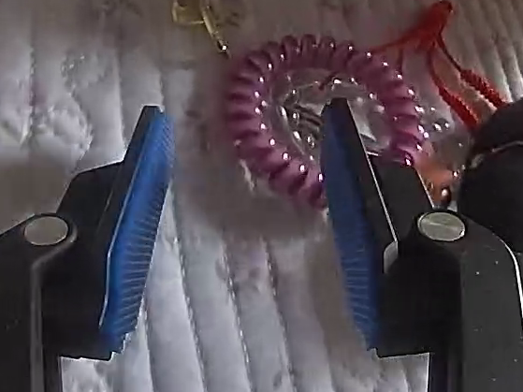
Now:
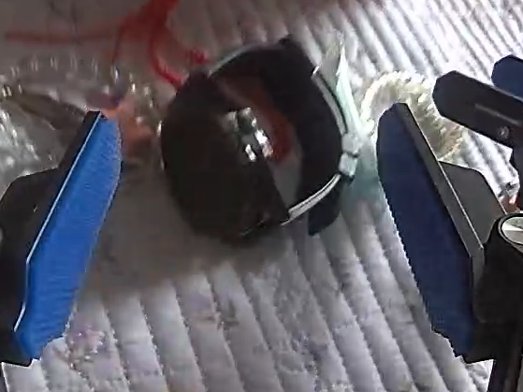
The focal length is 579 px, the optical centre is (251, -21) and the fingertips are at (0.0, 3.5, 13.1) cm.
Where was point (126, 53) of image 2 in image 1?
[408, 68]
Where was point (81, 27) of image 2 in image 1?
[359, 30]
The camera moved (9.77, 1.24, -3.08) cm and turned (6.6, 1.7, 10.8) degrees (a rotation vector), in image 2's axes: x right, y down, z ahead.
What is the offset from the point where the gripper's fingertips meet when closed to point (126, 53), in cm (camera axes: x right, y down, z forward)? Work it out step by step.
Same point in image 1: (408, 68)
Lens distortion: small
With the camera's turn undone = (408, 68) rotated by (-6.6, -1.7, -10.8) degrees = (413, 106)
Shift in x = 413 - 126 = 287 px
Pixels from centre = 413 - 251 = 162 px
Depth = (focal length × move right - pixels from centre × move ahead) / shift = (579 × 9.77 - 162 × (-3.08)) / 287 = (5656.83 - (-498.96)) / 287 = 6155.79 / 287 = 21.4 cm
Right of the camera = (x - centre x) × depth / focal length = (126 - 251) × 21.4 / 579 = -4.6 cm
Down from the camera = (y - centre y) × depth / focal length = (53 - (-21)) × 21.4 / 579 = 2.7 cm
From the fingertips = (right, down, depth) - fingertips = (-4.6, 2.7, 21.4) - (0.0, 3.5, 13.1) = (-4.6, -0.8, 8.3) cm
If I closed now, would that point be between the fingertips? no
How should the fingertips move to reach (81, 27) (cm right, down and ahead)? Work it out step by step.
Same point in image 1: (359, 30)
Lens distortion: small
With the camera's turn undone = (359, 30) rotated by (-6.6, -1.7, -10.8) degrees = (357, 77)
Shift in x = 357 - 81 = 276 px
Pixels from centre = 357 - 251 = 106 px
Depth = (focal length × move right - pixels from centre × move ahead) / shift = (579 × 9.77 - 106 × (-3.08)) / 276 = (5656.83 - (-326.48)) / 276 = 5983.31 / 276 = 21.7 cm
Right of the camera ≈ -6.6 cm
Down from the camera ≈ 1.9 cm
From the fingertips = (right, down, depth) - fingertips = (-6.6, 1.9, 21.7) - (0.0, 3.5, 13.1) = (-6.6, -1.6, 8.6) cm
If I closed now, would that point be between the fingertips? no
